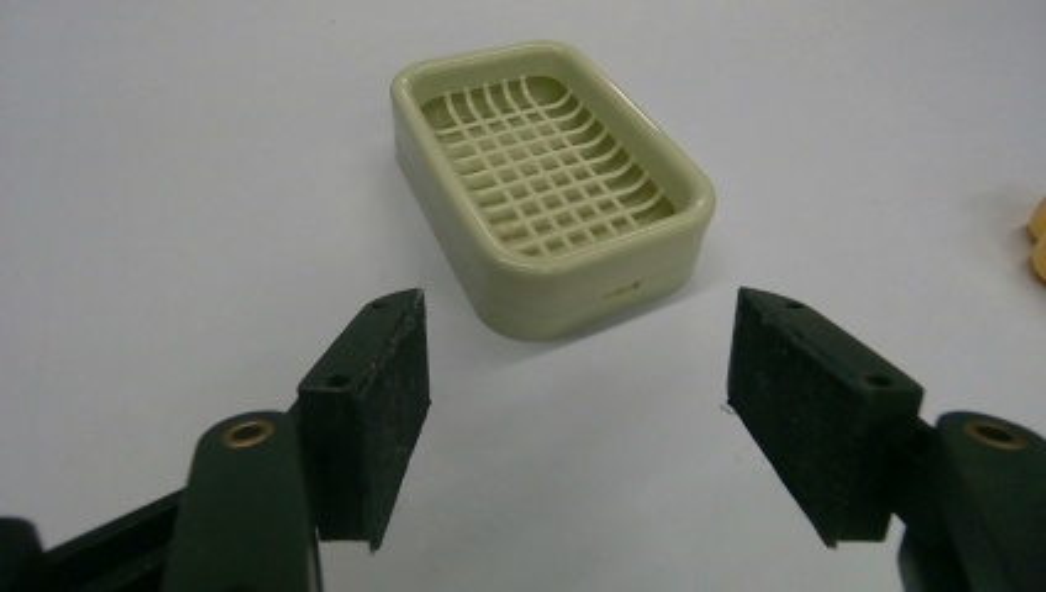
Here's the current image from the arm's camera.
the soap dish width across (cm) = 9
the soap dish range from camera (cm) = 20
